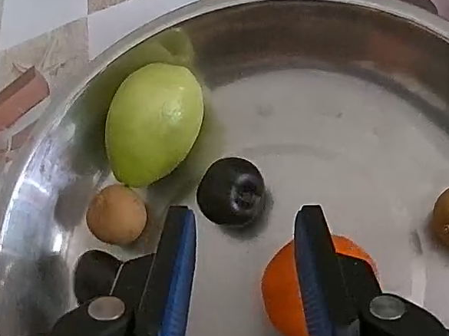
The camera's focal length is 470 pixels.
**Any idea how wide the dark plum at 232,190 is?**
2.7 centimetres

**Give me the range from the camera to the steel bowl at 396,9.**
18.1 centimetres

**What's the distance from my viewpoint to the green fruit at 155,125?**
18.1 centimetres

